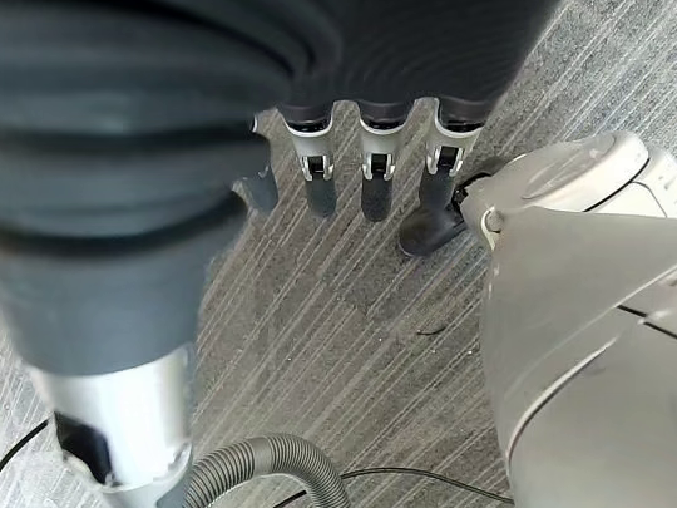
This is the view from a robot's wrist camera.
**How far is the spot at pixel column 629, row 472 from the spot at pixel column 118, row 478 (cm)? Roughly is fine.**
9 centimetres

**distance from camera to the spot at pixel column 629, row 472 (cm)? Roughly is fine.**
7 centimetres

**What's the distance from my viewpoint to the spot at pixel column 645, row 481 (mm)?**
63 millimetres

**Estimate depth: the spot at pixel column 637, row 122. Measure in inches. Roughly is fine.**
20 inches

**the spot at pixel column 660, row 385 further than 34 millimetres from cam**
Yes

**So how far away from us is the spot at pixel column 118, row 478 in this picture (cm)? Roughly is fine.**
7 centimetres

